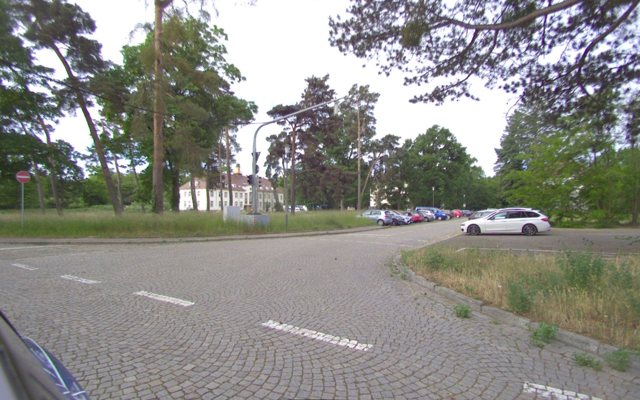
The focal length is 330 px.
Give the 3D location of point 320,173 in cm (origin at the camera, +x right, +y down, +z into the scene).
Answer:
(60, -278, 3816)

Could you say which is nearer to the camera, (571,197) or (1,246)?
(1,246)

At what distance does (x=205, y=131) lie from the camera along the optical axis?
3149 cm

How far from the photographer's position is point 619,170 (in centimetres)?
2278

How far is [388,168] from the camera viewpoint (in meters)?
78.6

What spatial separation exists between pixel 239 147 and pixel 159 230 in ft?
138

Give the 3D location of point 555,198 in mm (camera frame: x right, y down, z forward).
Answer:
(18594, 6, 25713)

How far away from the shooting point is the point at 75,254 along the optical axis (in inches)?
460

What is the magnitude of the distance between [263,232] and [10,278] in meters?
13.0

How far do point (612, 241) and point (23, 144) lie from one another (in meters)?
29.7

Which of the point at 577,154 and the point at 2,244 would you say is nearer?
the point at 2,244

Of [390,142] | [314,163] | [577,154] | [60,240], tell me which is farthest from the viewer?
[390,142]

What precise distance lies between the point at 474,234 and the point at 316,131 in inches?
919

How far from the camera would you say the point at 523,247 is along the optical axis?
12.9m

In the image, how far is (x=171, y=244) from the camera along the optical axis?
1601 centimetres

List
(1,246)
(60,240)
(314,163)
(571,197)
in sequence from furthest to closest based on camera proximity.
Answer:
(314,163) > (571,197) > (60,240) > (1,246)

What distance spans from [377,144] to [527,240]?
6472 cm

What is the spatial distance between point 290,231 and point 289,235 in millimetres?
708

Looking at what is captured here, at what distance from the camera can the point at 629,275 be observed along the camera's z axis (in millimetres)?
4819

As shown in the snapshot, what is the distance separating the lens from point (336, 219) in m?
24.9

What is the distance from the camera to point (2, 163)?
20387 millimetres

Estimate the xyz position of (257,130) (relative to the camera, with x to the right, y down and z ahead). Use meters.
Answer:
(-3.57, -4.10, 20.45)

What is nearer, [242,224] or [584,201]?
[242,224]
